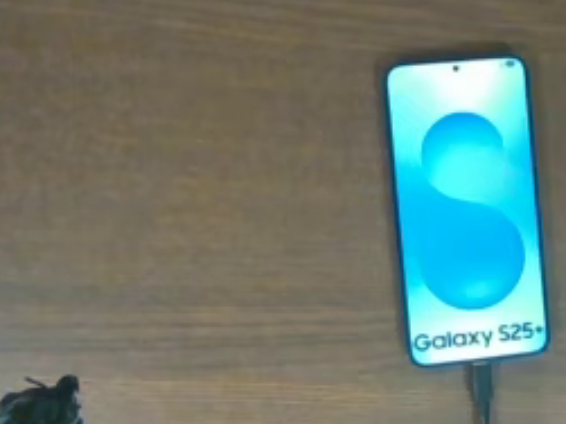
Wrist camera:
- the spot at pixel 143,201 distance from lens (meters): 0.392
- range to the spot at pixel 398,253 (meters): 0.384
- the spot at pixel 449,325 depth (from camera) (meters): 0.379
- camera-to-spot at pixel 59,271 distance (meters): 0.397
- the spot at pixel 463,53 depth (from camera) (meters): 0.374
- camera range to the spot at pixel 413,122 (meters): 0.372
